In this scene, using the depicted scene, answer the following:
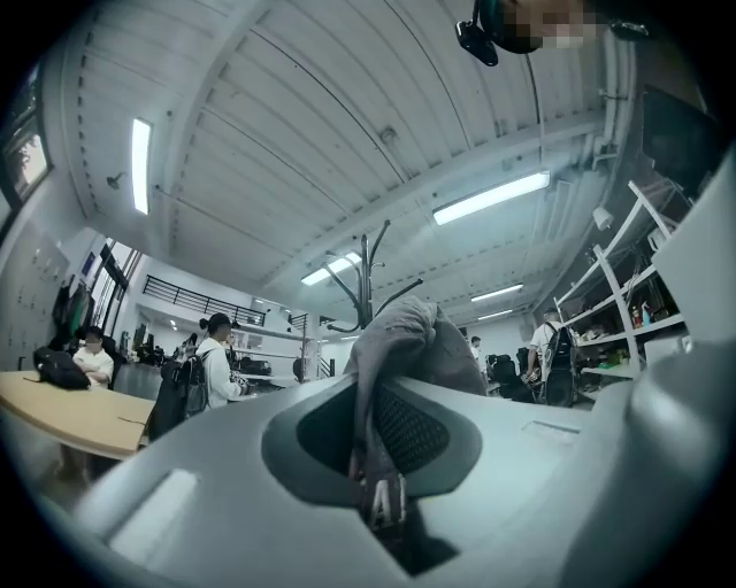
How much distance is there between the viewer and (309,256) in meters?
2.39

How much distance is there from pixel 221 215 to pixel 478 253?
3921 millimetres

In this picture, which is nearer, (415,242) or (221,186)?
(221,186)

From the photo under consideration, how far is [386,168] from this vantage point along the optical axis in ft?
4.67

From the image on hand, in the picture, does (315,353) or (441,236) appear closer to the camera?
(441,236)

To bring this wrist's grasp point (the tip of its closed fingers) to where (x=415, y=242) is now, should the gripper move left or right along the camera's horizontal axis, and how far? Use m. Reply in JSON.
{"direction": "right", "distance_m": 0.724}

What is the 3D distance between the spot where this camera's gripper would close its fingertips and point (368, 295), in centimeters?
47.9

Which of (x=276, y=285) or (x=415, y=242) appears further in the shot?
(x=276, y=285)

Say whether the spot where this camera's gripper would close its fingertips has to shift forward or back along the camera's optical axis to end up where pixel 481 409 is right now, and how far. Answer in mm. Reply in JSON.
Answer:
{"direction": "back", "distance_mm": 55}

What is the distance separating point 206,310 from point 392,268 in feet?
20.69

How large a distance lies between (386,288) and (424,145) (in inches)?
112.95

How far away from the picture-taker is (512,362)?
2.78 meters

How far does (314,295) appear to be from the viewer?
3.94m

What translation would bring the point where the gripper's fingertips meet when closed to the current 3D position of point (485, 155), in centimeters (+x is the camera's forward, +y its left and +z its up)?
(96.3, -101.6, 122.6)

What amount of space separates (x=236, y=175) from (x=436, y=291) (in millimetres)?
4211

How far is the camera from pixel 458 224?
209.5 cm

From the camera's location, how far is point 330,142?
118.1cm

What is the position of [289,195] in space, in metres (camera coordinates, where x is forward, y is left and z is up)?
(1.633, 0.830, 1.039)

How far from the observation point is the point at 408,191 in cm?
150.3

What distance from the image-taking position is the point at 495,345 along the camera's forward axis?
4.53 m

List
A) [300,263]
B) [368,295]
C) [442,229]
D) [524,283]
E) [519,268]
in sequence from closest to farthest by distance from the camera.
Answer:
[368,295] < [442,229] < [300,263] < [519,268] < [524,283]

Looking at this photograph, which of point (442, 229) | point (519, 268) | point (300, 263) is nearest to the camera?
point (442, 229)

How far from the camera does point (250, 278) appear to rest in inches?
123.73

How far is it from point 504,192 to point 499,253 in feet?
5.63

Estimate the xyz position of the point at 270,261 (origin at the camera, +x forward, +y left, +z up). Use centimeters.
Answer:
(268.5, 161.3, 52.0)

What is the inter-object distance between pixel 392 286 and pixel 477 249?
183.0 cm

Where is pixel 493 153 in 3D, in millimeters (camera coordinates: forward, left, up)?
(1029, -1083, 1182)
